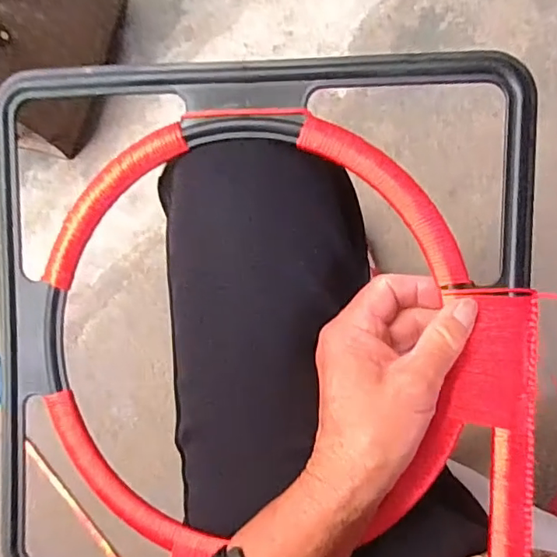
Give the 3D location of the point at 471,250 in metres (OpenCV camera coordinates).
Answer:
(0.293, -0.039, 0.789)

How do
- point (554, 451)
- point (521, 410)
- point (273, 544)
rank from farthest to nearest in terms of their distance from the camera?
point (554, 451) > point (521, 410) > point (273, 544)

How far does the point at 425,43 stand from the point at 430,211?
673 millimetres

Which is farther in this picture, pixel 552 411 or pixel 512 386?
pixel 552 411

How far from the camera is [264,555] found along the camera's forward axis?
25.1 centimetres

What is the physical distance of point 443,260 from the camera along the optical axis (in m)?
0.301

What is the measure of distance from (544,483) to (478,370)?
0.554m

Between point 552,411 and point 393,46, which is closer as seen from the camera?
point 552,411

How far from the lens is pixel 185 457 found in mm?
335

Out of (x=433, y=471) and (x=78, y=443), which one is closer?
(x=433, y=471)

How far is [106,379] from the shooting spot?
0.932m

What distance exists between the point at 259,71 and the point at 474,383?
215 mm

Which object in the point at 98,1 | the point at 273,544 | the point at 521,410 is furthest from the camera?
the point at 98,1

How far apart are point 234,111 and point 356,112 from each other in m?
0.589

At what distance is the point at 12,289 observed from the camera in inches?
14.51

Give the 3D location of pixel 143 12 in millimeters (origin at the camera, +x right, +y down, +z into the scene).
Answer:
(-227, -456, 1047)

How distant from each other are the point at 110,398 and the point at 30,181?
0.433m

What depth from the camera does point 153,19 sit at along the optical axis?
103.7cm

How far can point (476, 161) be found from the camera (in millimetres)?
796

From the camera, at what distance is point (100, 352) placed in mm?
940

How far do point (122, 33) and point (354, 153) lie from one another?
86.8 cm

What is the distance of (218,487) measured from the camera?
329 millimetres

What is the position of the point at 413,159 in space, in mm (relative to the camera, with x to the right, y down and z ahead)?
(213, -177, 840)
